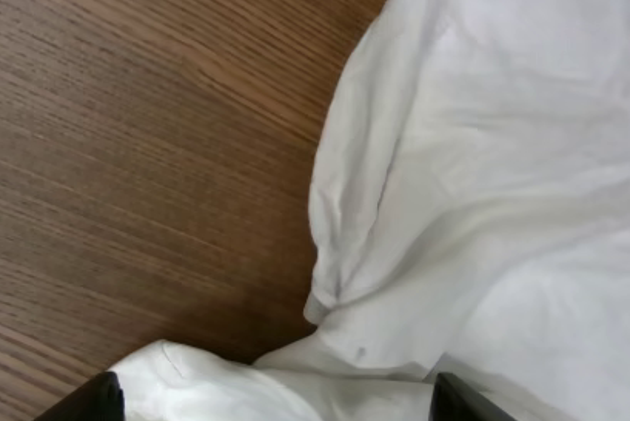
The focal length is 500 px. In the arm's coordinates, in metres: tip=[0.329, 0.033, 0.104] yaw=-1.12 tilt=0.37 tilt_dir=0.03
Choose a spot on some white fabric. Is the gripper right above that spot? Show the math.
White fabric: at (542, 185)
Going straight down, the gripper lands at: (235, 266)
Offset right in the image ≈ 0.140 m
Offset up in the image ≈ 0.034 m
Image right, in the arm's axes = (cos(yaw), sin(yaw)) = (cos(-1.12), sin(-1.12)) = (0.436, -0.900)
Image up, in the arm's axes = (-sin(yaw), cos(yaw)) = (0.900, 0.436)
Move = offset right · image right + offset up · image up = 0.140 · (0.436, -0.900) + 0.034 · (0.900, 0.436) = (0.092, -0.111) m
New position = tip + move = (0.329, 0.033) + (0.092, -0.111) = (0.421, -0.078) m
Length of the move = √(0.092² + (-0.111)²) = 0.144 m
Lined up (within 0.02 m)? 0.144 ≥ 0.02, so no
